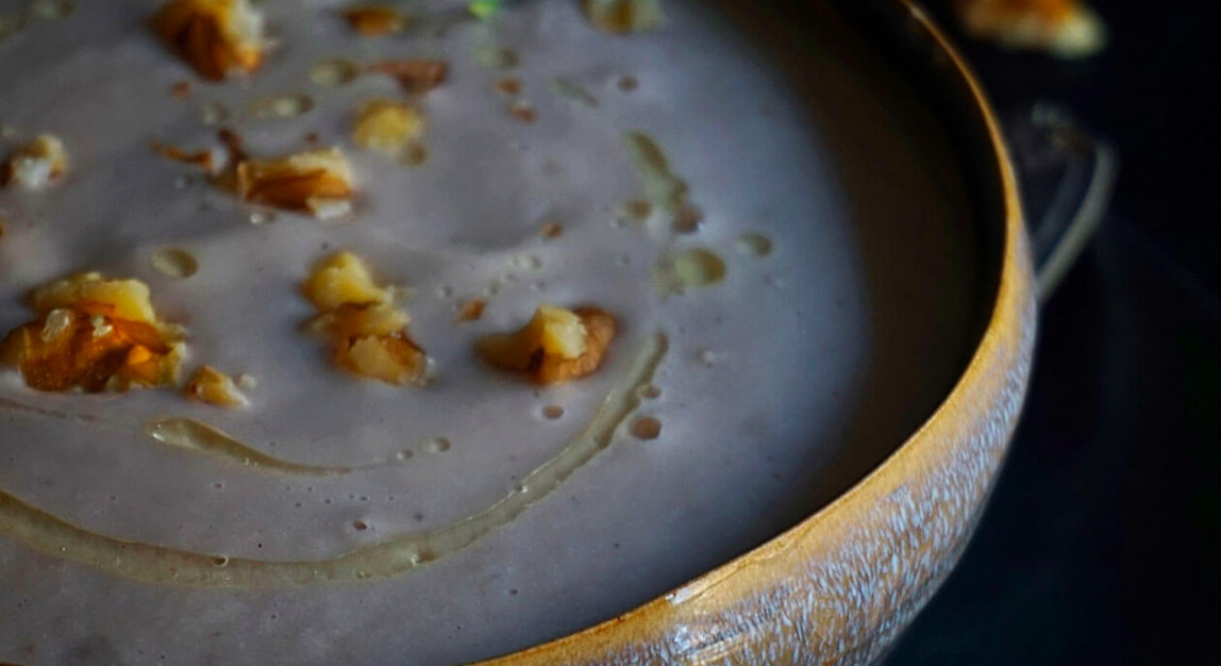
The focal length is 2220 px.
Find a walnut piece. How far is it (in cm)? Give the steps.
Position in the image: (553, 345)
Edges: (483, 356), (615, 332)
Size in pixels = √((615 - 483)² + (356 - 332)²) = 134 px
Real size ≈ 1.4 cm
Depth = focal length × real size / size in pixels = 2220 × 1.4 / 134 = 23.2 cm
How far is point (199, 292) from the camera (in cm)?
23.5
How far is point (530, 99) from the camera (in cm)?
26.3
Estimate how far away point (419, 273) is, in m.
0.240
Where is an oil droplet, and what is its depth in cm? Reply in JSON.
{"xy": [689, 271], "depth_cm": 24.3}
